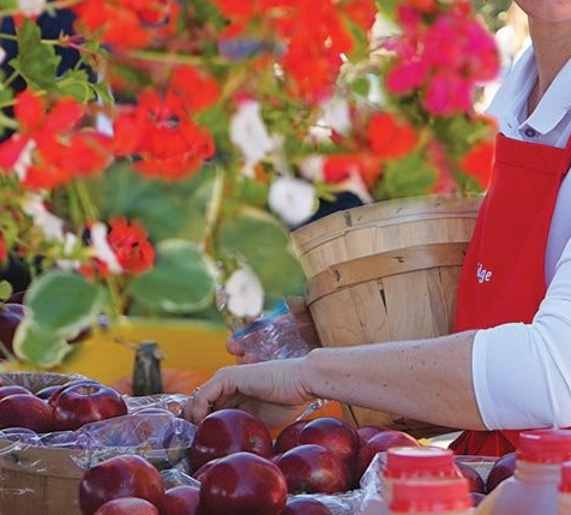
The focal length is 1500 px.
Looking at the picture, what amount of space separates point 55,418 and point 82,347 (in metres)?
1.11

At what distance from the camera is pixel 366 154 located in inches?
39.0

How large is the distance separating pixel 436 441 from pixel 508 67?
2.23 m

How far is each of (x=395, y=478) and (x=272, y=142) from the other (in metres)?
0.28

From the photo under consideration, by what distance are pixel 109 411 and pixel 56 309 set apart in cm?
113

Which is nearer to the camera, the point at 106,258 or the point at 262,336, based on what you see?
the point at 106,258

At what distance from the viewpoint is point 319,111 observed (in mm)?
1029

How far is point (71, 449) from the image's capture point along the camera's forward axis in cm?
192

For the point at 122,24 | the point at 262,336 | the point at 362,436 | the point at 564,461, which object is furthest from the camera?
the point at 262,336

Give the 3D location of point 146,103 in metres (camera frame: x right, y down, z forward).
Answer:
(-0.09, -0.10, 0.96)

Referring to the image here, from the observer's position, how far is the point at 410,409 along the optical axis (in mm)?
2060

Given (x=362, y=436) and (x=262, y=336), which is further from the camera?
(x=262, y=336)

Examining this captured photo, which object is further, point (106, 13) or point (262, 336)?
point (262, 336)

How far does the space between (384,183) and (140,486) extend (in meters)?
0.80

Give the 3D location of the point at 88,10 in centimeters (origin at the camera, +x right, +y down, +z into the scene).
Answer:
(-13, -16, 96)

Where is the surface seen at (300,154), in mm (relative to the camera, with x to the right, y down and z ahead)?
(10, -72, 1038)

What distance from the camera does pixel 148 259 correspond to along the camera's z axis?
38.3 inches

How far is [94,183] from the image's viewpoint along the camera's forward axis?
98 centimetres

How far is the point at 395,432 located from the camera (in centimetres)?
193

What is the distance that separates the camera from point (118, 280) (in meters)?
1.00

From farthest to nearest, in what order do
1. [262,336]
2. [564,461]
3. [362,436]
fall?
[262,336]
[362,436]
[564,461]

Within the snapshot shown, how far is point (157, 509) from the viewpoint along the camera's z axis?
1669mm

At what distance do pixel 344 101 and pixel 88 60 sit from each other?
0.37m
